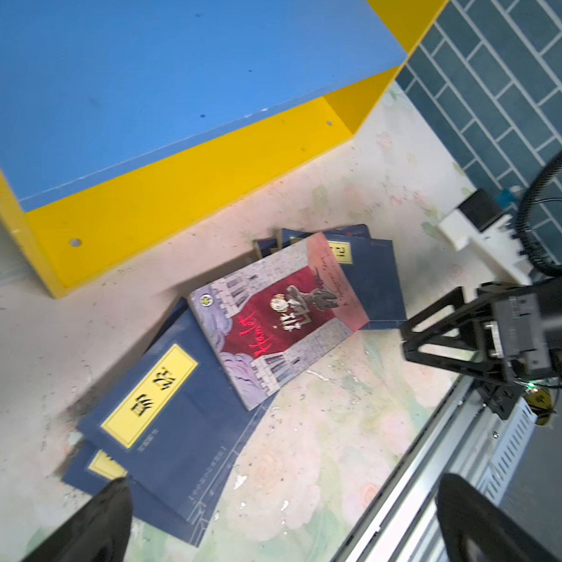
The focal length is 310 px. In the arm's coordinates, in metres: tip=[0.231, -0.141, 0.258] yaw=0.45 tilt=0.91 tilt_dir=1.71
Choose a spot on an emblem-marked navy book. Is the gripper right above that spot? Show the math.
Emblem-marked navy book: at (171, 422)
Where the gripper would land: (188, 461)
Error right in the picture ≈ -0.018 m
Error up in the picture ≈ 0.031 m
Picture right, in the arm's axes = (cos(yaw), sin(yaw)) = (cos(0.45), sin(0.45)) = (0.900, 0.435)
Picture up, in the arm's axes = (-sin(yaw), cos(yaw)) = (-0.435, 0.900)
Move = error right × picture right + error up × picture up = -0.018 × (0.900, 0.435) + 0.031 × (-0.435, 0.900) = (-0.030, 0.020) m
Goal = tip + move = (0.231, -0.141) + (-0.030, 0.020) = (0.201, -0.121) m
Distance to move = √((-0.030)² + 0.020²) = 0.036 m
Lined up (within 0.02 m)? 0.036 ≥ 0.02, so no
